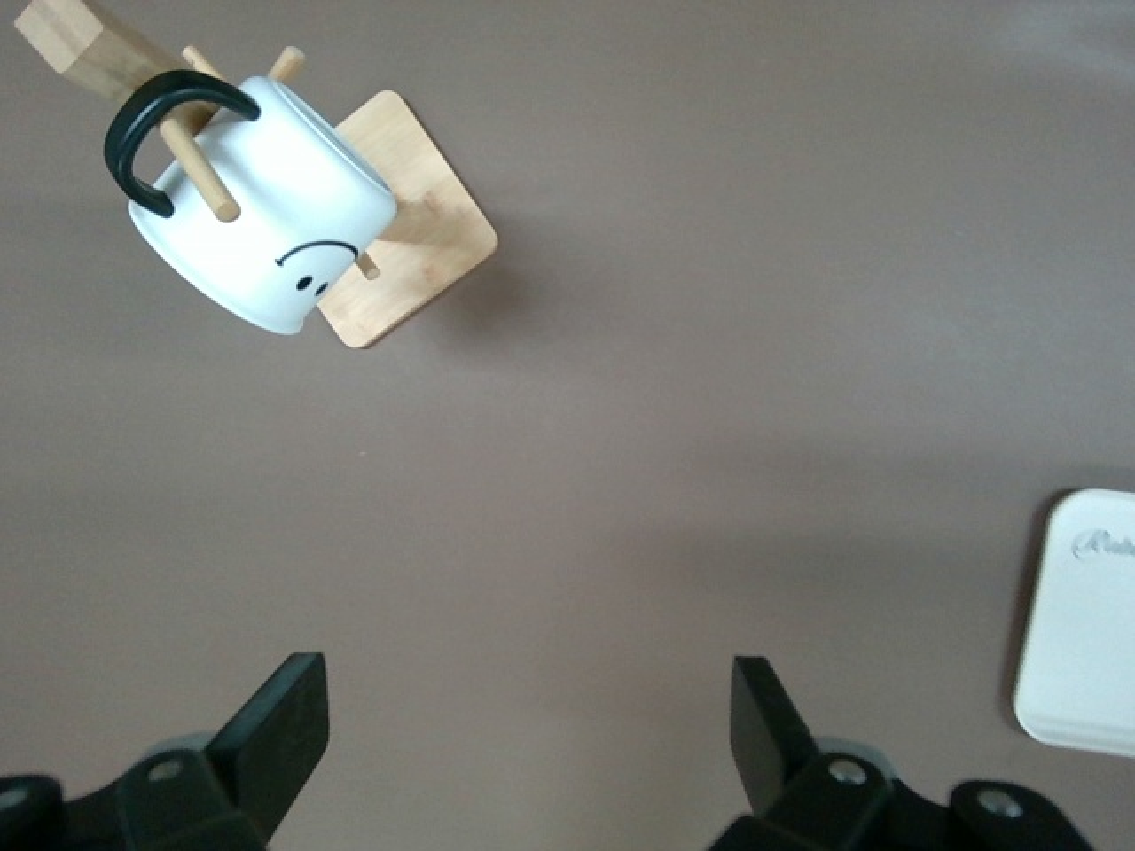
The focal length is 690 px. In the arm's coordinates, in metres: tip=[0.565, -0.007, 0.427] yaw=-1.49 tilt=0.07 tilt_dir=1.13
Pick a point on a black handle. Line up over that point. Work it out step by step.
Black handle: at (171, 89)
Spot straight below the gripper: (593, 478)
Offset right in the picture ~ -0.152 m
Offset up in the picture ~ 0.196 m
Picture right, in the arm's axes = (cos(yaw), sin(yaw)) = (cos(-1.49), sin(-1.49)) = (0.081, -0.997)
Picture up, in the arm's axes = (-sin(yaw), cos(yaw)) = (0.997, 0.081)
Move = offset right * picture right + offset up * picture up = -0.152 * (0.081, -0.997) + 0.196 * (0.997, 0.081) = (0.183, 0.167) m
Target = tip + move = (0.565, -0.007) + (0.183, 0.167) = (0.748, 0.160) m
Distance to move = sqrt(0.183**2 + 0.167**2) = 0.248 m
Lined up to begin with (within 0.02 m)? 0.248 >= 0.02, so no
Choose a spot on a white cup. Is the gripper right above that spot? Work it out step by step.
White cup: at (313, 199)
Spot straight below the gripper: (593, 478)
Offset right in the picture ~ -0.112 m
Offset up in the picture ~ 0.162 m
Picture right, in the arm's axes = (cos(yaw), sin(yaw)) = (cos(-1.49), sin(-1.49)) = (0.081, -0.997)
Picture up, in the arm's axes = (-sin(yaw), cos(yaw)) = (0.997, 0.081)
Move = offset right * picture right + offset up * picture up = -0.112 * (0.081, -0.997) + 0.162 * (0.997, 0.081) = (0.152, 0.125) m
Target = tip + move = (0.565, -0.007) + (0.152, 0.125) = (0.717, 0.118) m
Distance to move = sqrt(0.152**2 + 0.125**2) = 0.197 m
Lined up (within 0.02 m)? 0.197 >= 0.02, so no
